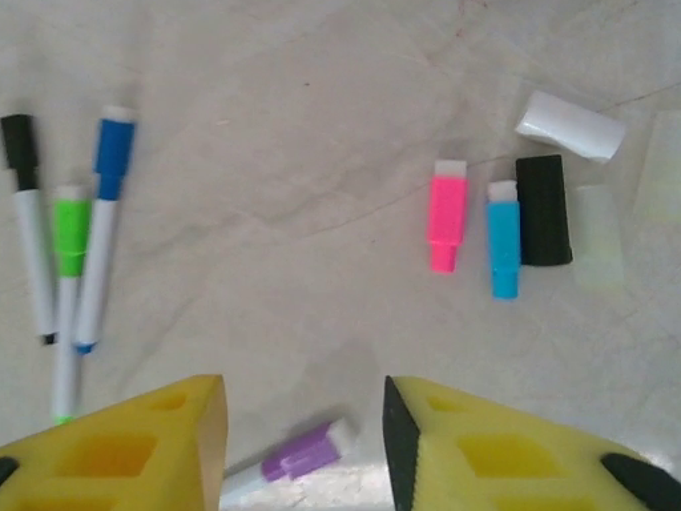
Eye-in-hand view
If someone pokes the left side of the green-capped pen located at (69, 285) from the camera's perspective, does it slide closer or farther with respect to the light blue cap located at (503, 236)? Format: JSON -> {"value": "closer"}
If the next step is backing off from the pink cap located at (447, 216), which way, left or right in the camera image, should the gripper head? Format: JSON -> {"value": "left"}
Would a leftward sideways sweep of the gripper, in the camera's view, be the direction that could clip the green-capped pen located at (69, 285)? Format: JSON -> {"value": "yes"}
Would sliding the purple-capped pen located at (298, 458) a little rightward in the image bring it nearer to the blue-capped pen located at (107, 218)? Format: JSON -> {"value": "no"}
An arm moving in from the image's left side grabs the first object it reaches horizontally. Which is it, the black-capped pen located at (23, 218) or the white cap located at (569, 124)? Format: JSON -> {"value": "the black-capped pen"}
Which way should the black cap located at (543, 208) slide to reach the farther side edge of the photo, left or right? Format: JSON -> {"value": "left"}
